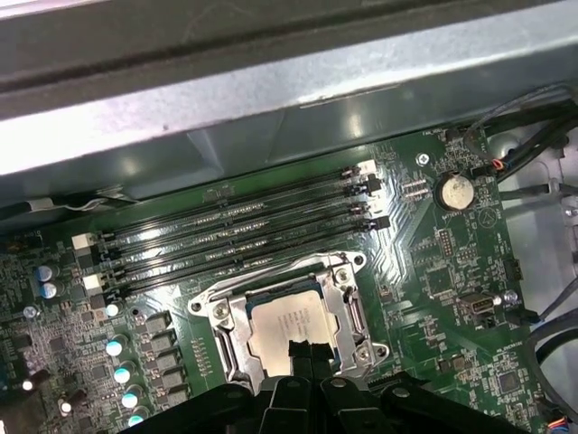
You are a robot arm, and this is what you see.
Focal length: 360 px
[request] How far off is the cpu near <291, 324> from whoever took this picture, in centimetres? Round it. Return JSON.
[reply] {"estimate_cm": 20}
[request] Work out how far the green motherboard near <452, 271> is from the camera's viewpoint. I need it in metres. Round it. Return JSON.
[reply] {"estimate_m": 0.21}
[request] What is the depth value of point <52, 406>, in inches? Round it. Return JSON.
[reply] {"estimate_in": 7}
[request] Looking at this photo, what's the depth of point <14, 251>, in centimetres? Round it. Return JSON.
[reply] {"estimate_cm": 19}
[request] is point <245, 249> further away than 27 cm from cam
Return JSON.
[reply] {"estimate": false}
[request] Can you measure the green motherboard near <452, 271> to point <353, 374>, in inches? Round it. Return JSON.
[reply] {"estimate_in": 3}
